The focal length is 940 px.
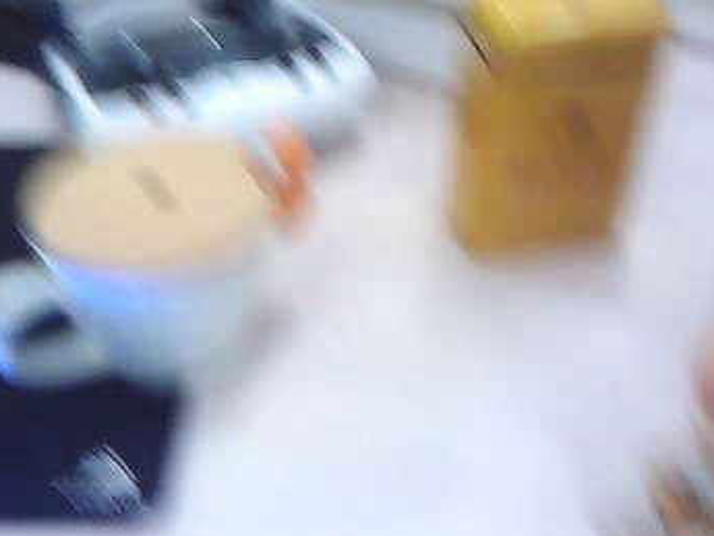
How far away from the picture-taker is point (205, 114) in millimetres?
495

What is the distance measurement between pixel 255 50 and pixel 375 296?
17.4 centimetres

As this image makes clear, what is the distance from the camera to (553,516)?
14.81 inches

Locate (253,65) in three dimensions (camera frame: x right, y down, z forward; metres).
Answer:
(-0.059, -0.116, 0.529)

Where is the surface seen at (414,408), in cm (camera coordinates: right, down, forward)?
(2.5, 6.1, 41.7)

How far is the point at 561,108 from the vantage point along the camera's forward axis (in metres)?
0.438

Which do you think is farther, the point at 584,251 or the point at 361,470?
the point at 584,251

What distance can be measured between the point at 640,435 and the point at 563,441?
0.033 meters

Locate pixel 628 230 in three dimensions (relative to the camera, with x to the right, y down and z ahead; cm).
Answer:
(14.5, -2.1, 51.6)

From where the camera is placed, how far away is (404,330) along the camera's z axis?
1.490 feet

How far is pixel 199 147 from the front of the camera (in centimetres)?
41.8

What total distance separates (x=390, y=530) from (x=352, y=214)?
0.665ft

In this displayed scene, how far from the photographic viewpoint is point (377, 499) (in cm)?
38.0

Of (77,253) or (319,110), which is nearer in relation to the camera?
(77,253)

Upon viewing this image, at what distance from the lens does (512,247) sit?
0.493 m

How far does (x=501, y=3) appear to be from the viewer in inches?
16.59

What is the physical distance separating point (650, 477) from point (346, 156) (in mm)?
262

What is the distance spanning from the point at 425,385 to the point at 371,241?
4.19 inches

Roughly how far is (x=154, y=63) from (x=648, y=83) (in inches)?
10.77

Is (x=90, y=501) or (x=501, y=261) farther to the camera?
(x=501, y=261)

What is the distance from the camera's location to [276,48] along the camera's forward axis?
0.547m
